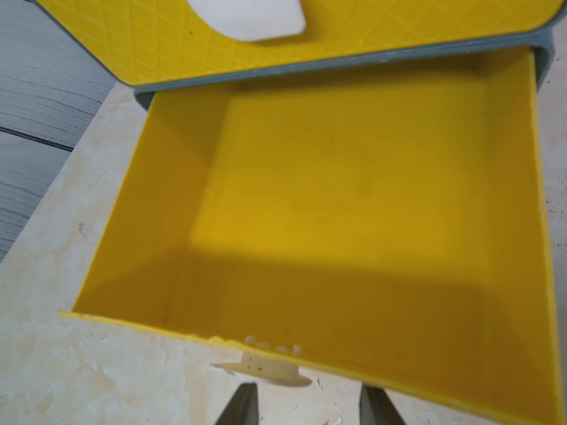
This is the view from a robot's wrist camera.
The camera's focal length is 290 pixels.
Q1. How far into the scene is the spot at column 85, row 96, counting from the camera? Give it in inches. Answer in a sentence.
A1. The spot at column 85, row 96 has a depth from the camera of 20 inches.

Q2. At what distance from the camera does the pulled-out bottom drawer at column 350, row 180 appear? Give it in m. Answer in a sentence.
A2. The camera is separated from the pulled-out bottom drawer at column 350, row 180 by 0.15 metres.

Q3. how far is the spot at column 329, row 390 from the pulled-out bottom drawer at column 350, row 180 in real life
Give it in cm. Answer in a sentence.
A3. The spot at column 329, row 390 lies at a distance from the pulled-out bottom drawer at column 350, row 180 of about 15 centimetres.

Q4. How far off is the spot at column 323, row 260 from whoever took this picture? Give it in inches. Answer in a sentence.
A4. Seen from the camera, the spot at column 323, row 260 lies at a depth of 6 inches.

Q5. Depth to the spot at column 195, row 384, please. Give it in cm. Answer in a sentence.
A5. Relative to the camera, the spot at column 195, row 384 sits at a depth of 25 centimetres.

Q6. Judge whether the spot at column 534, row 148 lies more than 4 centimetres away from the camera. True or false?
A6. true

